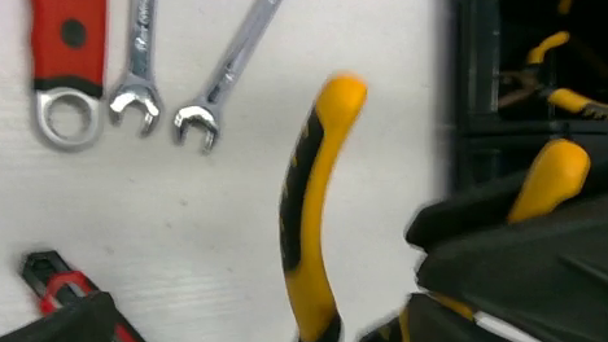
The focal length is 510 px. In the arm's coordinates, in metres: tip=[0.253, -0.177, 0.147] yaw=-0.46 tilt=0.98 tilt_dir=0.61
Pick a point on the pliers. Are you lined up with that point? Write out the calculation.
Pliers: pixel (311, 214)
Spot straight below the gripper: (106, 261)
Gap right in the image: about 0.007 m
Gap up in the image: about 0.026 m
Image right, in the arm's axes = (cos(yaw), sin(yaw)) = (cos(-0.46), sin(-0.46)) = (0.896, -0.444)
Image up, in the arm's axes = (-sin(yaw), cos(yaw)) = (0.444, 0.896)
Move = gap right * image right + gap up * image up = 0.007 * (0.896, -0.444) + 0.026 * (0.444, 0.896) = (0.018, 0.020) m
New position = tip + move = (0.253, -0.177) + (0.018, 0.020) = (0.271, -0.157) m
Distance to move = sqrt(0.018^2 + 0.020^2) = 0.027 m
Lined up (within 0.02 m)? 0.027 >= 0.02, so no
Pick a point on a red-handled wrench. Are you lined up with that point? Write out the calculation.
Red-handled wrench: pixel (68, 7)
Spot straight below the gripper: (106, 261)
Gap right in the image: about -0.021 m
Gap up in the image: about 0.123 m
Image right, in the arm's axes = (cos(yaw), sin(yaw)) = (cos(-0.46), sin(-0.46)) = (0.896, -0.444)
Image up, in the arm's axes = (-sin(yaw), cos(yaw)) = (0.444, 0.896)
Move = gap right * image right + gap up * image up = -0.021 * (0.896, -0.444) + 0.123 * (0.444, 0.896) = (0.036, 0.120) m
New position = tip + move = (0.253, -0.177) + (0.036, 0.120) = (0.289, -0.057) m
Distance to move = sqrt(0.036^2 + 0.120^2) = 0.125 m
Lined up (within 0.02 m)? 0.125 >= 0.02, so no
